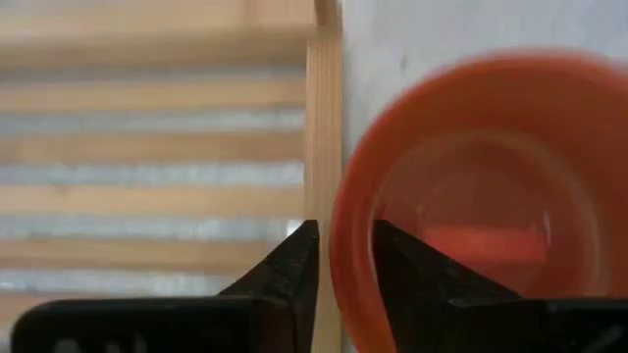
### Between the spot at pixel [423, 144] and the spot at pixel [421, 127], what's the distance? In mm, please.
8 millimeters.

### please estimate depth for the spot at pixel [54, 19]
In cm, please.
14.0 centimeters.

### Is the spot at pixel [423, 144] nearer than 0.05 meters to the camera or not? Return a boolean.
False

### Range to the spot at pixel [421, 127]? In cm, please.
12.2 centimeters.

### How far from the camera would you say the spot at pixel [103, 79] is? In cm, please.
16.3 centimeters.

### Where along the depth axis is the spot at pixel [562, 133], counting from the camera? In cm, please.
11.5 centimeters.

